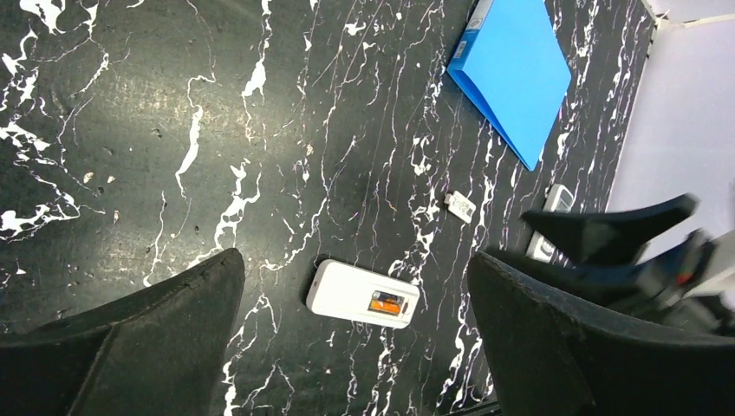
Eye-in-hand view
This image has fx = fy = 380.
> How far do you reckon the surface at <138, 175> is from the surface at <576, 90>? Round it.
approximately 24 inches
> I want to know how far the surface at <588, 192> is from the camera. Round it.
approximately 26 inches
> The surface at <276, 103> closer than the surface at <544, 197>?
yes
